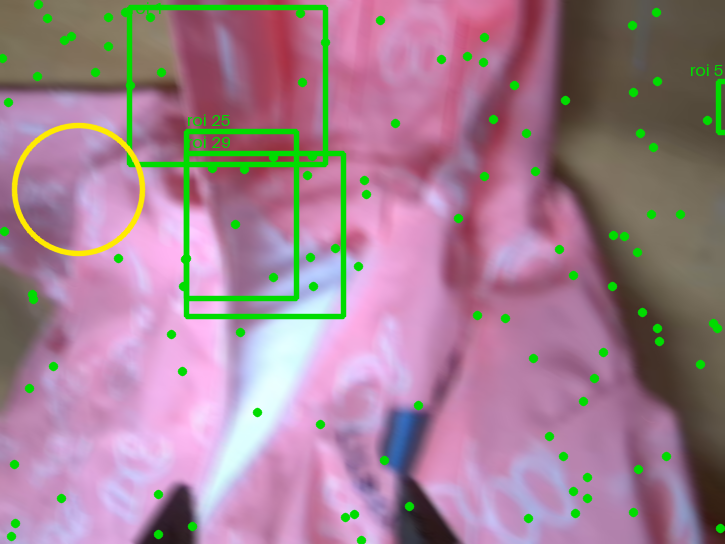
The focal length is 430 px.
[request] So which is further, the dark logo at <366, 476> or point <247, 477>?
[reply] point <247, 477>
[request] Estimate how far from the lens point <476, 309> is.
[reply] 0.232 meters
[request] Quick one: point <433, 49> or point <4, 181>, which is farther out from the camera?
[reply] point <4, 181>
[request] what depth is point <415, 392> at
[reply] 0.224 meters
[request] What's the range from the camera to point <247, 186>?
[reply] 0.264 meters
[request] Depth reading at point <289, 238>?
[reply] 0.273 meters
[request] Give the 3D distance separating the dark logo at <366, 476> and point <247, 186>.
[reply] 0.170 meters
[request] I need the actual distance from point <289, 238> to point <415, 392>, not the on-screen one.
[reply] 0.115 meters
